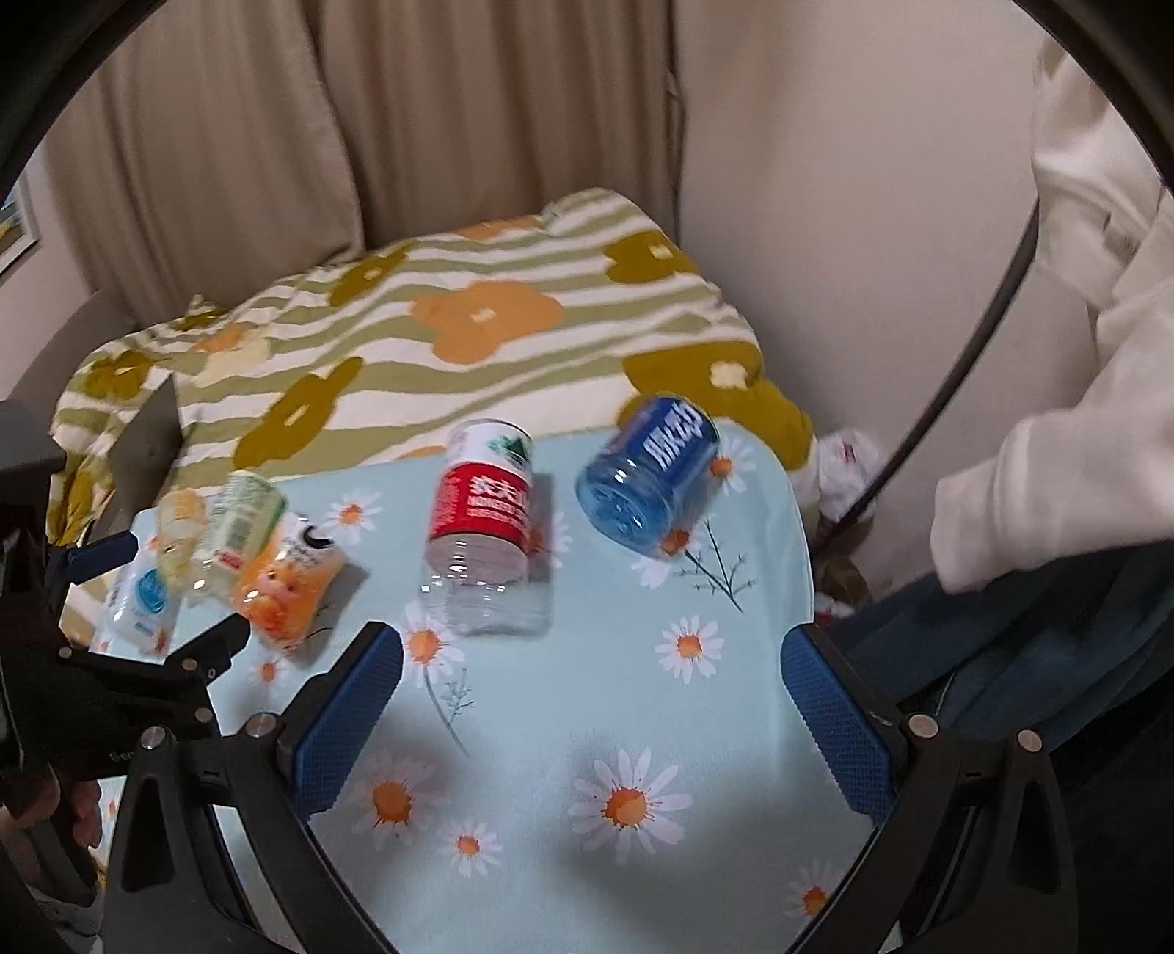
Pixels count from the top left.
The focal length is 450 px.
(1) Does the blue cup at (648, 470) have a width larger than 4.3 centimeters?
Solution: yep
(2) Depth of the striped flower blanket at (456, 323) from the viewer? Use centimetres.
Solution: 79.6 centimeters
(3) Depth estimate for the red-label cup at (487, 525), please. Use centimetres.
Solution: 24.6 centimeters
